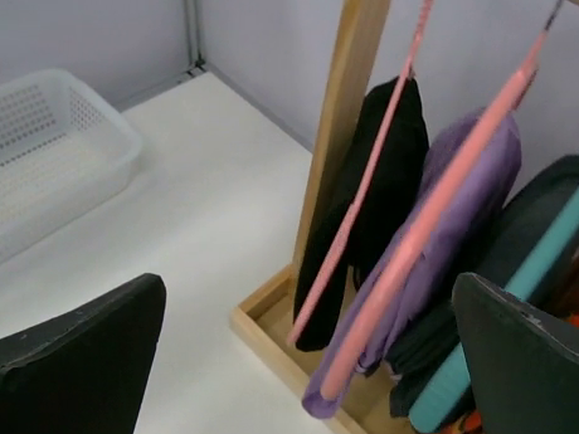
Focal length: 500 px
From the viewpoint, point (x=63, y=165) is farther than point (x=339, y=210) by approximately 444 millimetres.
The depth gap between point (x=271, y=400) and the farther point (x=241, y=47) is 315 millimetres.
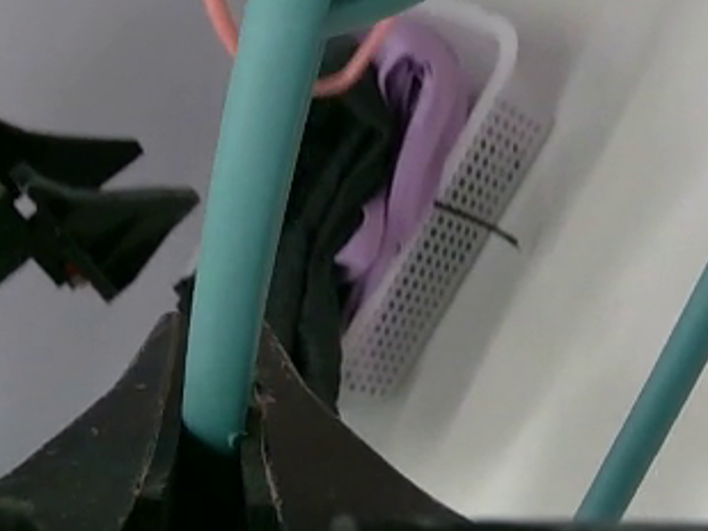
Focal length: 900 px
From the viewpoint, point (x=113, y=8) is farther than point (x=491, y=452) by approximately 135 millimetres.
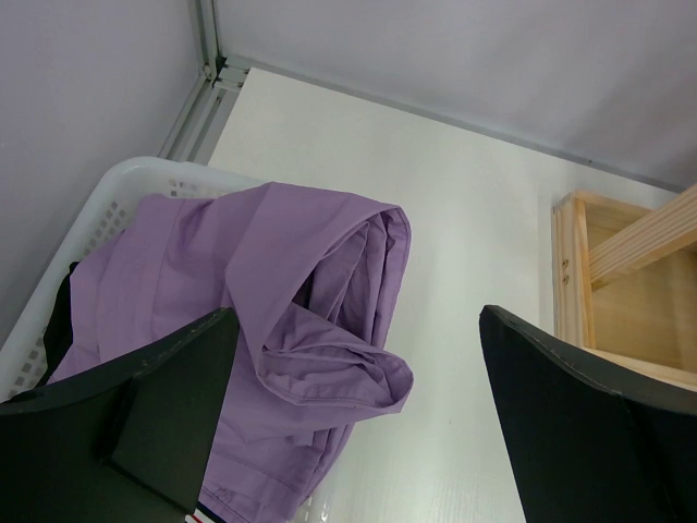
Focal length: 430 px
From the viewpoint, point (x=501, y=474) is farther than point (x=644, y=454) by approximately 383 millimetres.
